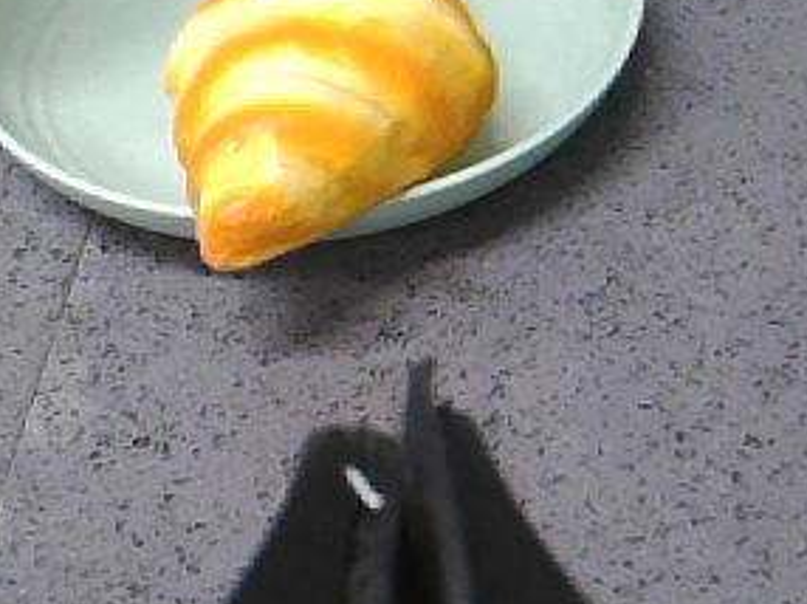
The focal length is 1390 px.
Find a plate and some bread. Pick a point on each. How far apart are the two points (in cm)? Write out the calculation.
Plate: pixel (80, 1), depth ≈ 43.4 cm
Bread: pixel (331, 77), depth ≈ 31.4 cm
Gap across the image ≈ 8.7 cm
Depth gap = 43.4 - 31.4 = 12.0 cm
Total distance = sqrt(gap across the image^2 + depth gap^2) = sqrt(8.7^2 + 12.0^2) = 14.8 cm
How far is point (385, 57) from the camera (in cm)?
32.1
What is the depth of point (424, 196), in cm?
33.2
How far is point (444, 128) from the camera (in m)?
0.332
